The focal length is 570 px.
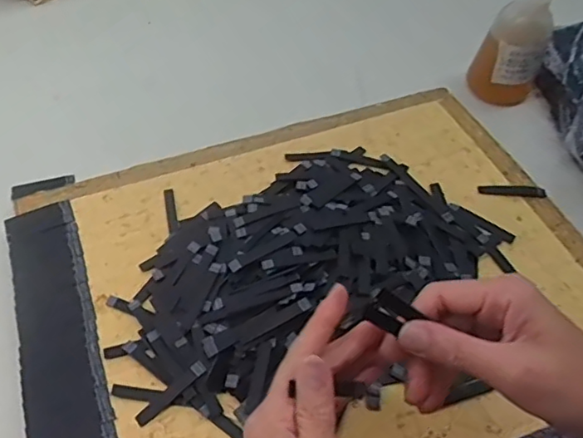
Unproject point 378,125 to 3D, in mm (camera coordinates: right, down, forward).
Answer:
(88, -97, 601)

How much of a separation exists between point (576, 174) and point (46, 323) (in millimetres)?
507

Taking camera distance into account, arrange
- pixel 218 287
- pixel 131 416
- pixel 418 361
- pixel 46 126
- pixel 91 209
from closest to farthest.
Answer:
pixel 418 361
pixel 131 416
pixel 218 287
pixel 91 209
pixel 46 126

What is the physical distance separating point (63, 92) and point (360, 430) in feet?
1.546

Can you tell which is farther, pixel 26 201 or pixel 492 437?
pixel 26 201

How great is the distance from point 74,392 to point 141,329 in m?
0.066

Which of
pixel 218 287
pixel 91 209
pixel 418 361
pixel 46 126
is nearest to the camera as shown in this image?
pixel 418 361

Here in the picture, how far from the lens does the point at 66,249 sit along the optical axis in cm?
48.5

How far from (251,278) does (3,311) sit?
0.204 metres

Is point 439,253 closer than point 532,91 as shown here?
Yes

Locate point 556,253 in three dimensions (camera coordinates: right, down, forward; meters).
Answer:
(0.225, 0.028, 0.520)

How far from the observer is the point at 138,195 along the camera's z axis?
52.7 cm

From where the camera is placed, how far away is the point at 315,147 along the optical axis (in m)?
0.567

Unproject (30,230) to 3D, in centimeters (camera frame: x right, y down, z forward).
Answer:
(-23.5, 1.1, 49.4)

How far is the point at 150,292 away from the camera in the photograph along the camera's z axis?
460 mm

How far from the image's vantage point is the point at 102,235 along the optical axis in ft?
1.635

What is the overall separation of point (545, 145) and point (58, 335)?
0.515 metres

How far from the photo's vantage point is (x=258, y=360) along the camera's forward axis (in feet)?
1.407

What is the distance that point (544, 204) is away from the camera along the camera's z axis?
0.550 m

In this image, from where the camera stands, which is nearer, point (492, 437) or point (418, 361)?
point (418, 361)

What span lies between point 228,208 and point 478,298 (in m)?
0.245

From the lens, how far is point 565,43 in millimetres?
639

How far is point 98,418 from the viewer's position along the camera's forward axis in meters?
0.406
